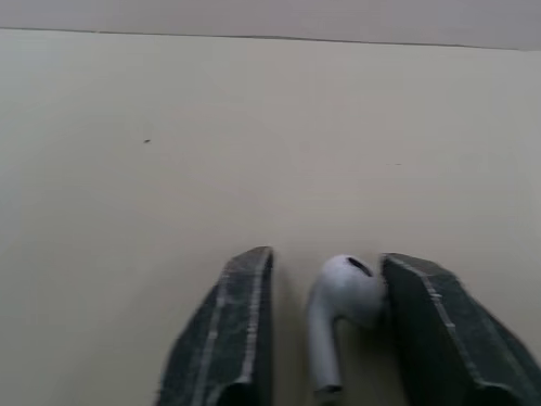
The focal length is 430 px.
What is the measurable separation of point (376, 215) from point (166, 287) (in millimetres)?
52

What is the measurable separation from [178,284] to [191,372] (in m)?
0.035

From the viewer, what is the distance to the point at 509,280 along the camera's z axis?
8.9 centimetres

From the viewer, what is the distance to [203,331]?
0.067m

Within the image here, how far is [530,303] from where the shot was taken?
0.085 meters

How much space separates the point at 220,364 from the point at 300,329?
0.075 ft

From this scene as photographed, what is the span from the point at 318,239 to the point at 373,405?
0.038 m

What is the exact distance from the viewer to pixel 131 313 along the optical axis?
8.9 cm

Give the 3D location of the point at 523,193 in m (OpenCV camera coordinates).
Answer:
(0.066, -0.002, 0.106)

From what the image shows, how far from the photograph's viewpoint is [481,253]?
9.4 cm

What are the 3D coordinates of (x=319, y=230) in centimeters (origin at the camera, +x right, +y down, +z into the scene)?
(1.2, 0.7, 10.2)

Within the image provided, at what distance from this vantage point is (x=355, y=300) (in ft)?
0.279

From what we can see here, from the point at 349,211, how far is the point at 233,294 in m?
0.042

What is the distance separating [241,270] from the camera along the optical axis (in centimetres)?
8.4

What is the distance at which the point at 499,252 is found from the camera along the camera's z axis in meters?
0.094

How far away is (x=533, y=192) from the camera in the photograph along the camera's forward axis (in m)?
0.106

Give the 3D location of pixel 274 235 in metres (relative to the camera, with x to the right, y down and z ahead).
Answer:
(0.001, 0.008, 0.102)

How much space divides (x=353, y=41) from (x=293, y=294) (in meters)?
0.108
